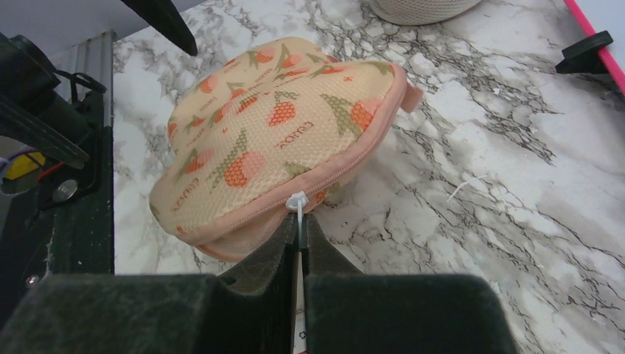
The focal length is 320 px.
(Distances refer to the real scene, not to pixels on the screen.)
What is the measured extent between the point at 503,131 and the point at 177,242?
1.011 feet

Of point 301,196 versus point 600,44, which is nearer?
point 301,196

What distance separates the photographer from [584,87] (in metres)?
0.284

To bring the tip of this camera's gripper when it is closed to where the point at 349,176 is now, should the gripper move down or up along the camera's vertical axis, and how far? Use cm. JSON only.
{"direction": "up", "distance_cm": 2.0}

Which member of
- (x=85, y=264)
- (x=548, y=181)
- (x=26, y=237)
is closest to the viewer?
(x=548, y=181)

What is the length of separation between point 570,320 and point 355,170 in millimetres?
169

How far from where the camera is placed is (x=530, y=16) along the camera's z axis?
0.352m

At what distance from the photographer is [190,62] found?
1.509 feet

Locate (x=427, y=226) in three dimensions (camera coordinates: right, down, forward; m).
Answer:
(0.087, 0.036, 0.246)

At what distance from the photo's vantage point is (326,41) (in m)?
0.411

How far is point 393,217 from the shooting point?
0.257 m

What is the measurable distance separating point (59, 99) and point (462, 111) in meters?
0.438

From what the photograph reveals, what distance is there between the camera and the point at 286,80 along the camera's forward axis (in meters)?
0.202

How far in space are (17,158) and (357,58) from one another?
1.502 feet

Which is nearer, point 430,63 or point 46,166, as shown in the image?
point 430,63

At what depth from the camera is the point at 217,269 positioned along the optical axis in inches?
10.50

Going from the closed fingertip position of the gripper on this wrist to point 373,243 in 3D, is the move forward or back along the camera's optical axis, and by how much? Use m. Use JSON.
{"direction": "forward", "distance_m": 0.099}

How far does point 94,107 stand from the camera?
0.437 meters

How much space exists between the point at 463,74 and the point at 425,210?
0.165 m

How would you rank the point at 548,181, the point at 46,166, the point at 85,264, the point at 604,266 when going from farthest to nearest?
the point at 46,166 → the point at 85,264 → the point at 548,181 → the point at 604,266

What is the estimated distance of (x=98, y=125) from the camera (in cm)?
41.2

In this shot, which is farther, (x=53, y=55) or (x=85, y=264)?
(x=53, y=55)

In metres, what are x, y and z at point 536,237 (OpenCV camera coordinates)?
(0.157, 0.041, 0.224)

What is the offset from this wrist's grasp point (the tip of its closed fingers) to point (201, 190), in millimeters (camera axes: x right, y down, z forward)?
(-49, -13, 9)

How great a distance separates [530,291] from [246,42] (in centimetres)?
43.6

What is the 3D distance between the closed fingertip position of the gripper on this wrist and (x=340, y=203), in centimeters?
12.9

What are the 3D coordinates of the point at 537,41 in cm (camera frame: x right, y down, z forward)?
(23.2, -14.3, 32.8)
